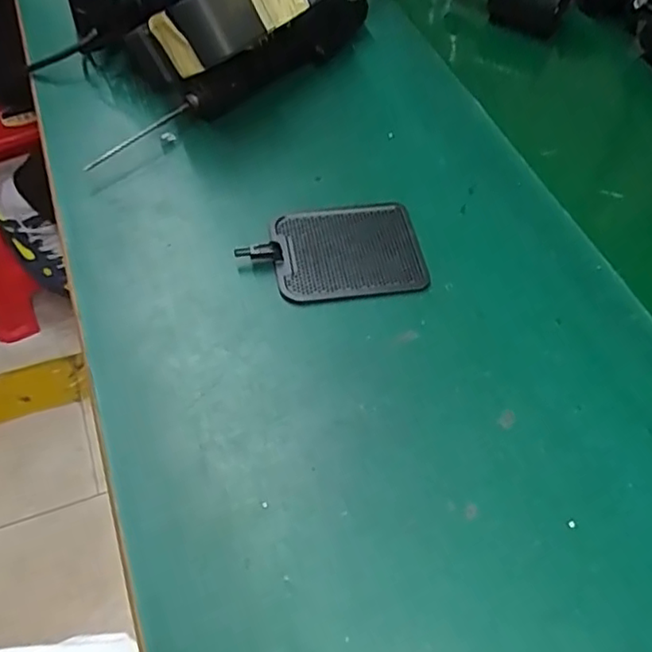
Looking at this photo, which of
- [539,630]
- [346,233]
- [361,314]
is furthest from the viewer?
[346,233]

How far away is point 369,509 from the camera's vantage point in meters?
0.324

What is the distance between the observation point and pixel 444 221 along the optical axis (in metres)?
0.448

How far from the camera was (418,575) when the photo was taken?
1.008 ft

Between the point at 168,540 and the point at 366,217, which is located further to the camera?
the point at 366,217

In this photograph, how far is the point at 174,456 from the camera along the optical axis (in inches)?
13.22

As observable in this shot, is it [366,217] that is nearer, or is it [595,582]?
[595,582]

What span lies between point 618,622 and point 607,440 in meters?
0.097

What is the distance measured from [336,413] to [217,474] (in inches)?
2.89

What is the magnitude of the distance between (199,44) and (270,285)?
7.66 inches

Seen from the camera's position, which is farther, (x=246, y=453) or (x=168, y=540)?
(x=246, y=453)

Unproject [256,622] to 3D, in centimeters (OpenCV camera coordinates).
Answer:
(-3.2, 13.8, 29.1)

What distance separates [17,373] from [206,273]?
0.978 meters

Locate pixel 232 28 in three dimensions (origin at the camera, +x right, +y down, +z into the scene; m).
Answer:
(-0.068, -0.216, 0.453)

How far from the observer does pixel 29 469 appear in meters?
1.106

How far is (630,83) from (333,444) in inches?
21.25

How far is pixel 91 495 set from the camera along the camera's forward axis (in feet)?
3.556

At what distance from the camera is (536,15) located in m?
0.612

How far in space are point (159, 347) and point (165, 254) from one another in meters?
0.073

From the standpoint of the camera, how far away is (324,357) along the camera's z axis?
37.6 cm

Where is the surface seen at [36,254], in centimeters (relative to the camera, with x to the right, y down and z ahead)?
(-50.1, -12.5, 108.3)

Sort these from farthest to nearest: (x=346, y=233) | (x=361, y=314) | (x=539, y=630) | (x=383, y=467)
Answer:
1. (x=346, y=233)
2. (x=361, y=314)
3. (x=383, y=467)
4. (x=539, y=630)

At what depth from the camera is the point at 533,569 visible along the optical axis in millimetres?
312
